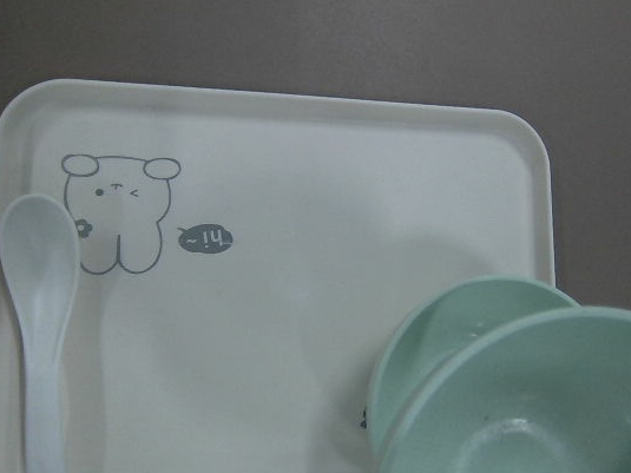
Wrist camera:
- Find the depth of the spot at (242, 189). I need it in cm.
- 30.5 cm
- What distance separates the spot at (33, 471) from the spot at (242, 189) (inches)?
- 6.8 in
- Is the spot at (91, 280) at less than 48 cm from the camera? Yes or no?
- Yes
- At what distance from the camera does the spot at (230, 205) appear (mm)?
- 302 mm
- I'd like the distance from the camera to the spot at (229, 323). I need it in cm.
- 29.4 cm
